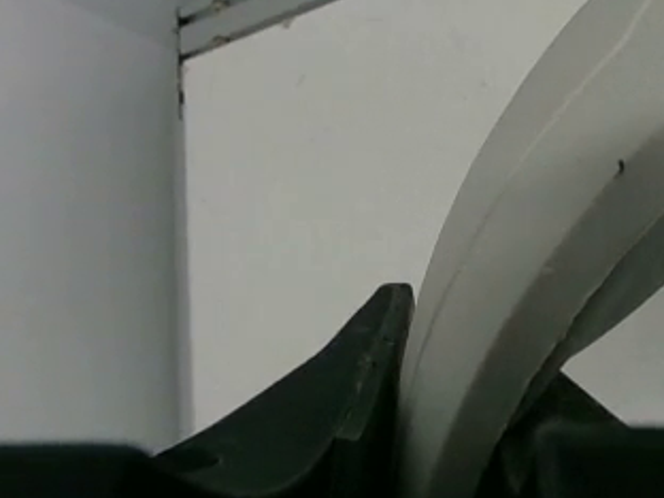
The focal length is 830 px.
Which has the lower depth value, point column 264, row 399 or point column 60, row 20?
A) point column 60, row 20 B) point column 264, row 399
B) point column 264, row 399

how far away is point column 486, row 403 from the camera in this shot
A) 16.1 cm B) 32.2 cm C) 64.7 cm D) 8.0 cm
D) 8.0 cm

How far back from the lens is point column 209, row 139?
A) 56.1 cm B) 35.4 cm C) 88.9 cm
A) 56.1 cm

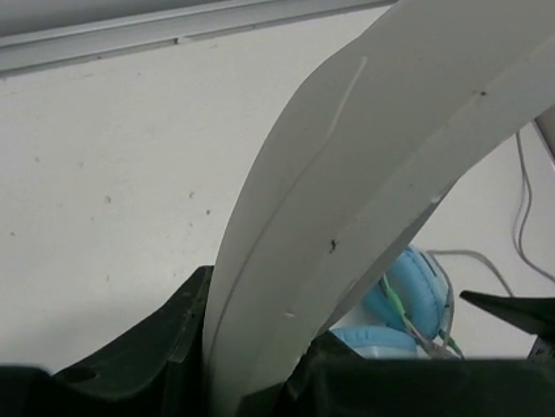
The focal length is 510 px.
Which has the lower depth value, point column 152, row 68 or point column 46, row 353?
A) point column 152, row 68 B) point column 46, row 353
B) point column 46, row 353

how far away is point column 537, row 15 from the camera in this shot
A) 2.9 cm B) 1.4 cm C) 5.9 cm D) 0.7 cm
C) 5.9 cm

How far back from the lens is point column 385, row 49?
A) 4.4 cm B) 7.3 cm C) 2.6 cm
B) 7.3 cm

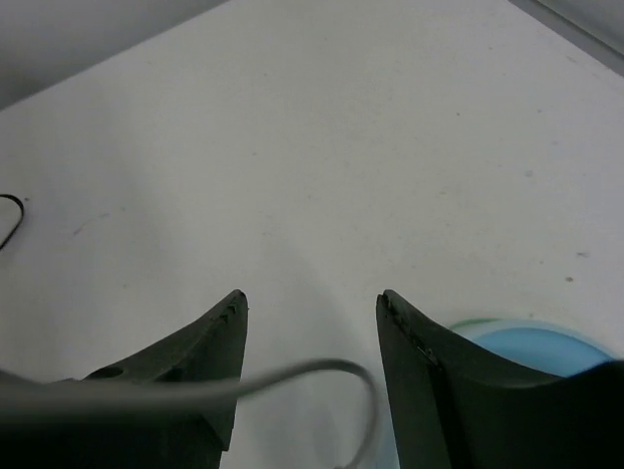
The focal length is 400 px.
Which has the lower depth value, point column 469, row 395 or point column 208, row 437?
A) point column 208, row 437 B) point column 469, row 395
B) point column 469, row 395

how far away is point column 219, row 160 from the camera in this shot
A) 43.5 cm B) 25.9 cm C) 15.4 cm D) 73.3 cm
A) 43.5 cm

How far back from the lens is point column 557, row 213?
A) 56.8 cm B) 34.9 cm
B) 34.9 cm

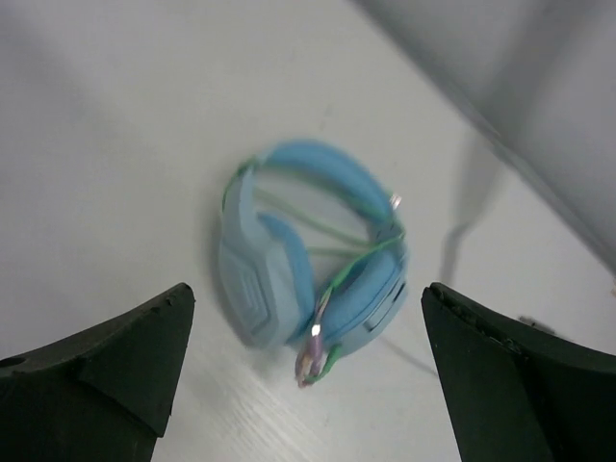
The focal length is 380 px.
Which has the lower depth value, point column 183, row 308 or point column 54, row 303?
A) point column 54, row 303 B) point column 183, row 308
B) point column 183, row 308

how far away is point column 228, row 148 from the camera in this shot
A) 9.4 cm B) 4.5 cm C) 19.8 cm D) 41.8 cm
D) 41.8 cm

How far back from the lens is point column 9, row 156?
A) 122.3 cm B) 17.8 cm C) 33.8 cm D) 64.3 cm
C) 33.8 cm

